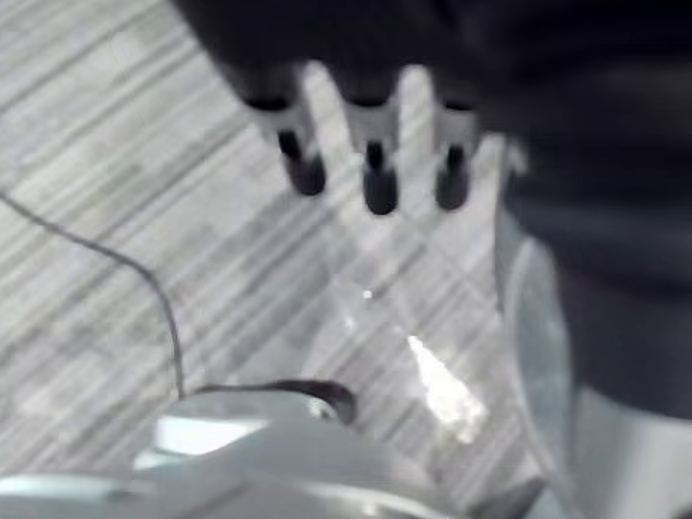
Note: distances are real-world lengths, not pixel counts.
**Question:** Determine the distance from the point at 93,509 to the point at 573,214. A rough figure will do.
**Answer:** Around 166 mm.

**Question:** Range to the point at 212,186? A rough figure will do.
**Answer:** Close to 597 mm.

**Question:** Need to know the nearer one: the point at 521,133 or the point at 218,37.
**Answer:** The point at 521,133 is nearer the lens.

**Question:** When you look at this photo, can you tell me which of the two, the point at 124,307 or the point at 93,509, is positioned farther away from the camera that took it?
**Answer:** I think the point at 124,307.

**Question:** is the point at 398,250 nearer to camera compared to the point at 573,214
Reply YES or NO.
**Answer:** NO

